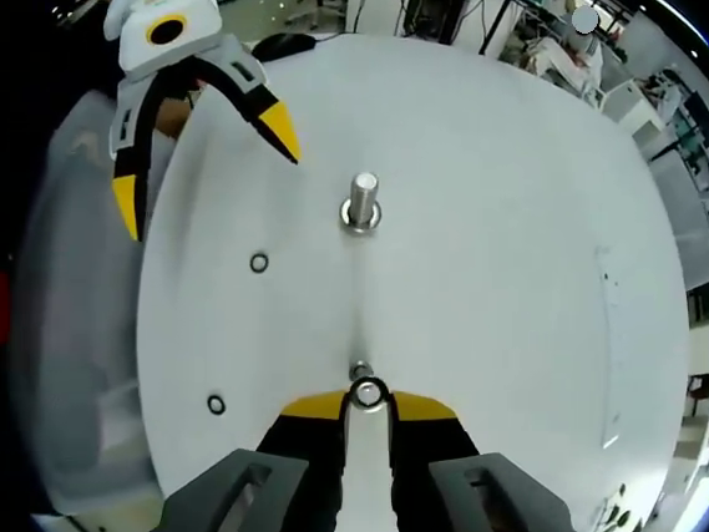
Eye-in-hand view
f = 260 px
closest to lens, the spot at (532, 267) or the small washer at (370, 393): small washer at (370, 393)
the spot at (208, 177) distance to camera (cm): 24.8
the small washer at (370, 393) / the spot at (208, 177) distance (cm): 26.5
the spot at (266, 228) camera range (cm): 23.4
